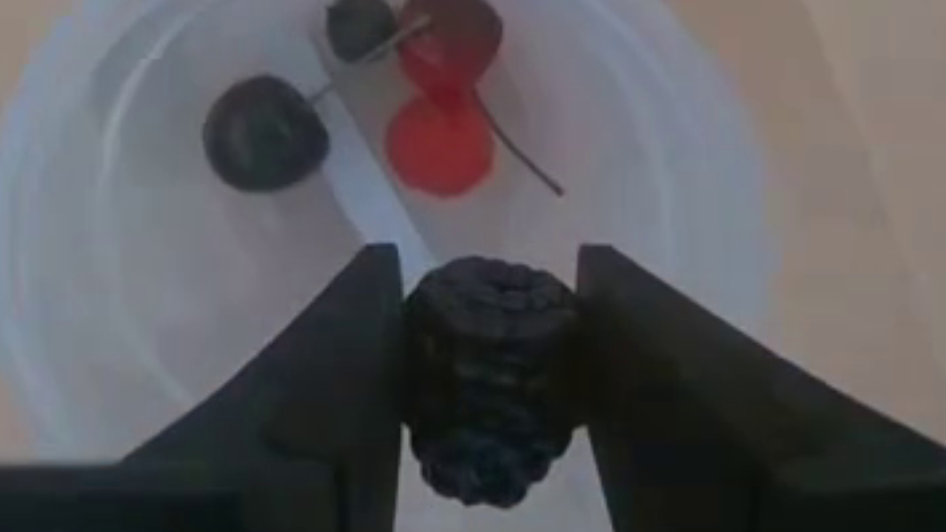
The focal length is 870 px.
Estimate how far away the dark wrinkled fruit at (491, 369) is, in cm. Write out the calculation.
Actual size ≈ 2.7 cm
Edges: (491, 260), (491, 503)
Size in the image = 503 - 260 = 243 px
Depth = focal length × actual size / size in the image = 870 × 2.7 / 243 = 9.7 cm
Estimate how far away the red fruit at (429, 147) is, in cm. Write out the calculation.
Actual size ≈ 2.4 cm
Edges: (386, 147), (493, 147)
Size in the image = 493 - 386 = 107 px
Depth = focal length × actual size / size in the image = 870 × 2.4 / 107 = 19.5 cm
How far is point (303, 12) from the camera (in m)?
0.191
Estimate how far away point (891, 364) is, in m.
0.211
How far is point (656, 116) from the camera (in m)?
0.197
